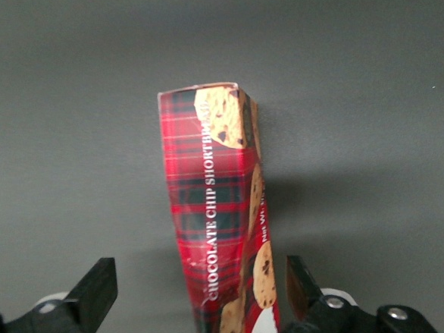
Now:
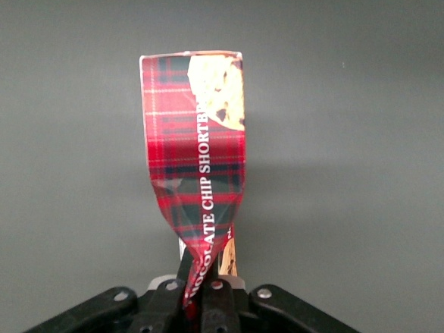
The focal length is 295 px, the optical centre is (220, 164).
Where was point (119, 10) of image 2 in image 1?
[147, 64]
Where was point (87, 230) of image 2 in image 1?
[139, 313]
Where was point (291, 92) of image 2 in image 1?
[363, 123]
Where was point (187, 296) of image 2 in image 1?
on the gripper
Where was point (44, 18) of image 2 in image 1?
[74, 89]
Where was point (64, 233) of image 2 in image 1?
[115, 318]
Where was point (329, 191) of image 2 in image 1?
[439, 245]
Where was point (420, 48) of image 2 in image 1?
out of view
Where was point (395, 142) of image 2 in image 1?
out of view
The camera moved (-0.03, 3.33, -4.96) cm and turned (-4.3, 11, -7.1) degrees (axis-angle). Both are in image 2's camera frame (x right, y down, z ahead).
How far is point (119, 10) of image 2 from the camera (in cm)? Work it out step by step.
In image 1: (147, 64)
Lens distortion: small
With the camera's turn undone = (147, 64) rotated by (4.3, -11, 7.1) degrees = (96, 18)
Shift in x = 96 - 119 = -23 px
Pixels from centre = 96 - 220 = -124 px
Depth = (focal length × move right - pixels from centre × move ahead) / shift = (295 × (-0.03) - (-124) × (-4.96)) / (-23) = (-8.85 - 615.04) / (-23) = -623.89 / (-23) = 27.1 cm
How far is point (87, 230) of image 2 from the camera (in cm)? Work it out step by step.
In image 1: (139, 313)
Lens distortion: small
With the camera's turn undone = (139, 313) rotated by (4.3, -11, 7.1) degrees = (60, 282)
Shift in y = 282 - 230 = 52 px
Pixels from centre = 282 - 164 = 118 px
Depth = (focal length × move down - pixels from centre × move ahead) / shift = (295 × 3.33 - 118 × (-4.96)) / 52 = (982.35 - (-585.28)) / 52 = 1567.63 / 52 = 30.1 cm
